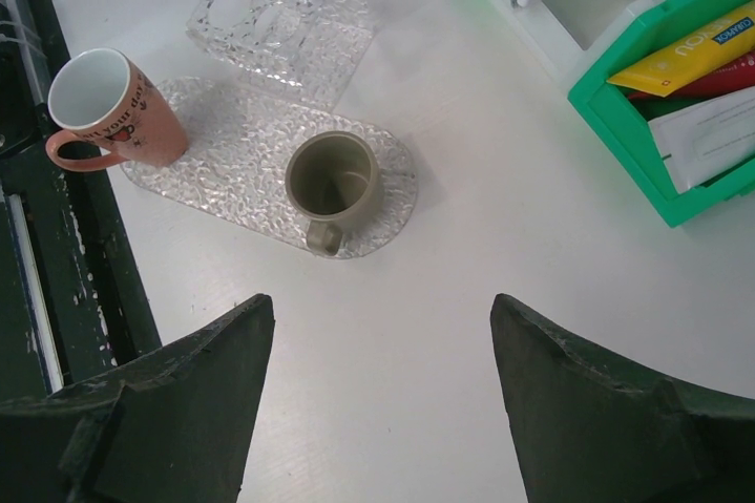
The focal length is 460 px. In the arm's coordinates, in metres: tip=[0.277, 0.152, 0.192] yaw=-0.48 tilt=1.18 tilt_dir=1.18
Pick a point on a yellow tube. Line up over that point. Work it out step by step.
Yellow tube: at (743, 30)
Where the gripper would land: (436, 344)
Error right in the image ≈ 0.208 m
Error up in the image ≈ 0.190 m
Image right, in the arm's axes = (cos(yaw), sin(yaw)) = (cos(-0.48), sin(-0.48)) = (0.887, -0.462)
Image up, in the arm's axes = (-sin(yaw), cos(yaw)) = (0.462, 0.887)
Move = error right · image right + error up · image up = 0.208 · (0.887, -0.462) + 0.190 · (0.462, 0.887) = (0.272, 0.072) m
Goal = tip + move = (0.277, 0.152) + (0.272, 0.072) = (0.549, 0.224) m
Distance to move = √(0.272² + 0.072²) = 0.281 m
Lined up before the move (within 0.02 m)? 0.281 ≥ 0.02, so no
